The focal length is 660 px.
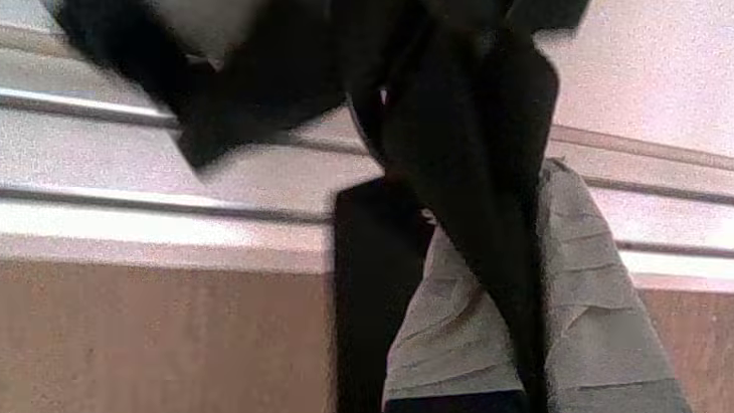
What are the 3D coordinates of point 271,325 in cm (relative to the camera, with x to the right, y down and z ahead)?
(-5.9, 7.7, 43.2)

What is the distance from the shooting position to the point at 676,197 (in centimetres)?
44.9

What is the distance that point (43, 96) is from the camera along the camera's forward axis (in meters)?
0.304

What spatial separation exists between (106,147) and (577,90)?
0.877ft

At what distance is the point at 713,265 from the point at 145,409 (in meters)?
0.414

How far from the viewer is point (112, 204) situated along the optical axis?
1.064ft

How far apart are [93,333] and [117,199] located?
11.1 centimetres

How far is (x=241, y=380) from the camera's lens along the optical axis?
432mm

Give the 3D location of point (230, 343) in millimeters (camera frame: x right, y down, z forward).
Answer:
(-84, 86, 425)

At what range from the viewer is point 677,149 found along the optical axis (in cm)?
43.5

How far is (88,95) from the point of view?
309 mm

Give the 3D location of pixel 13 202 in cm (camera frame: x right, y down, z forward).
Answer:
(-15.5, -0.2, 31.0)

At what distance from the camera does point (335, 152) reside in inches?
13.90

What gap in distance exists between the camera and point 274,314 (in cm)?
43.2

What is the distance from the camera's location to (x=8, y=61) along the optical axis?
29.6 centimetres

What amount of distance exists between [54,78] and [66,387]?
0.614 feet

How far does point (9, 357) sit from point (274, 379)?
15.0 centimetres

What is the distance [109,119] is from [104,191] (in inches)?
1.34
